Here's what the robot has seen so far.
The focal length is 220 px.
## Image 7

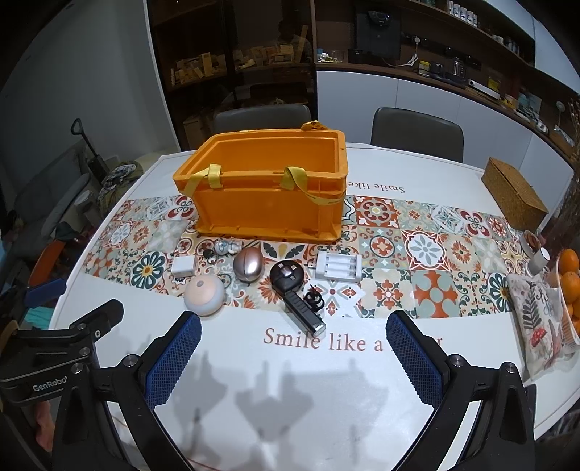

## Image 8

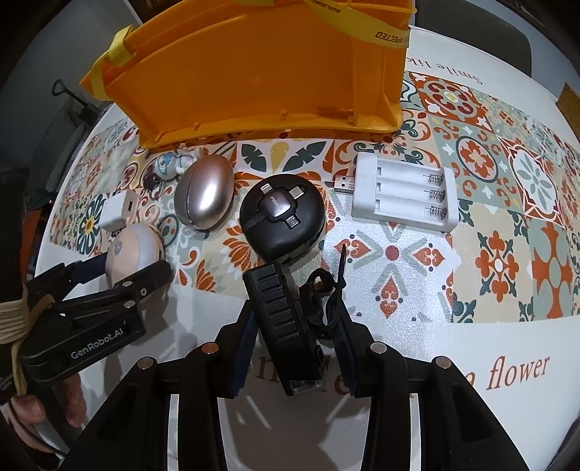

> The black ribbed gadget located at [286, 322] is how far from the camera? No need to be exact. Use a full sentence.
From the viewpoint of this photo, the black ribbed gadget located at [286, 322] is 0.10 m away.
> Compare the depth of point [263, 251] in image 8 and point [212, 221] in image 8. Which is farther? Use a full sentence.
Of point [263, 251] in image 8 and point [212, 221] in image 8, the camera is farther from point [212, 221] in image 8.
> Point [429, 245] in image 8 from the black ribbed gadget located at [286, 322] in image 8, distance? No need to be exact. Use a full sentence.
A straight line from point [429, 245] in image 8 to the black ribbed gadget located at [286, 322] in image 8 would be 0.11 m long.
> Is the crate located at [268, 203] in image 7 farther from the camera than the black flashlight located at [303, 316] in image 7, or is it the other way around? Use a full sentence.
Out of the crate located at [268, 203] in image 7 and the black flashlight located at [303, 316] in image 7, the one further from the camera is the crate.
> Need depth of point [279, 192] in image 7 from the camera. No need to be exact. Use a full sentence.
Seen from the camera, point [279, 192] in image 7 lies at a depth of 0.33 m.
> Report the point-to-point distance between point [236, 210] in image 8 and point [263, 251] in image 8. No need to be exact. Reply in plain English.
Straight-line distance, point [236, 210] in image 8 to point [263, 251] in image 8: 0.06 m.
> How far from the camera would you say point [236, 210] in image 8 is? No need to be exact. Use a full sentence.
The distance between the lens and point [236, 210] in image 8 is 0.17 m.
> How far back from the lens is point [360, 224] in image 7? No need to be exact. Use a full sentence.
The distance from the camera to point [360, 224] in image 7 is 0.44 m.
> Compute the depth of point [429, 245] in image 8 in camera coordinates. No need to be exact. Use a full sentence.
The estimated depth of point [429, 245] in image 8 from the camera is 0.13 m.
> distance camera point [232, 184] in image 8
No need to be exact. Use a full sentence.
As far as I can tell, point [232, 184] in image 8 is 0.16 m from the camera.
